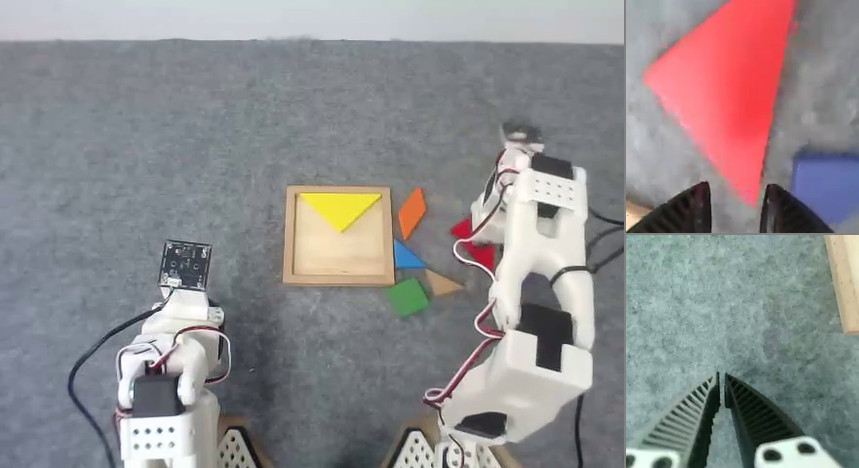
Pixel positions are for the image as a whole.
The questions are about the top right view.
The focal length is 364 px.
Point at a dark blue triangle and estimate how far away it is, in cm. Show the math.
Location: (842, 183)
Opposite edges: (851, 214), (853, 154)
Apparent size = √((853 - 851)² + (214 - 154)²) = 60 px
True size ≈ 2.7 cm
Depth = focal length × true size / apparent size = 364 × 2.7 / 60 = 16.4 cm
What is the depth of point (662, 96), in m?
0.14
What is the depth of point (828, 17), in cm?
13.8
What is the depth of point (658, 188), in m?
0.17
